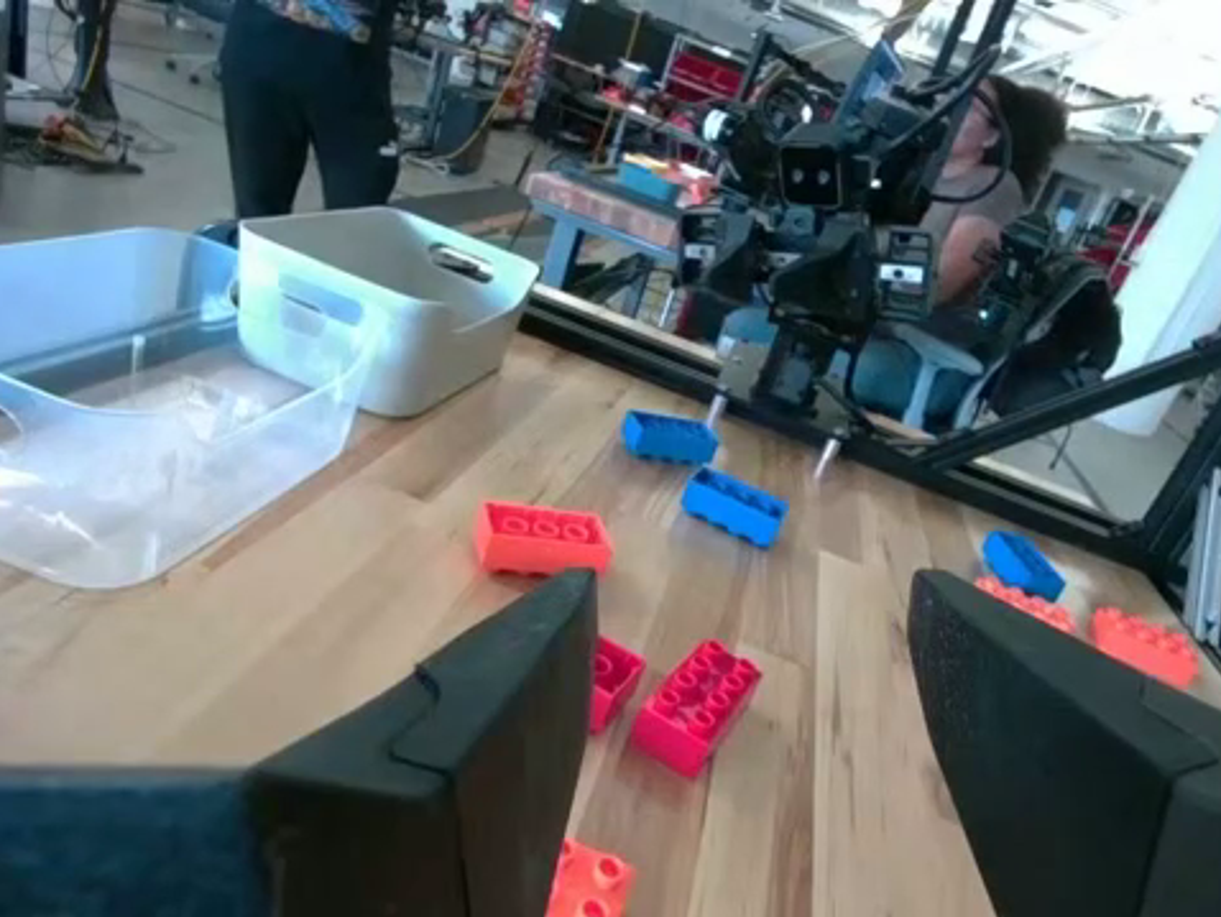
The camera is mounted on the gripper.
[request] Moving the orange block at (593, 872) so it sits at the blue block at (724, 501): farther from the camera, or closer to the camera?
[reply] farther
[request] Is the red block at (690, 713) wider than 7 centimetres in width? (Y/N)
[reply] N
[request] Would getting the blue block at (724, 501) to the red block at (690, 713) involve moving it closer to the camera or farther from the camera?
[reply] closer
[request] Compared to the orange block at (593, 872), is the blue block at (724, 501) down or up on screen?
[reply] up
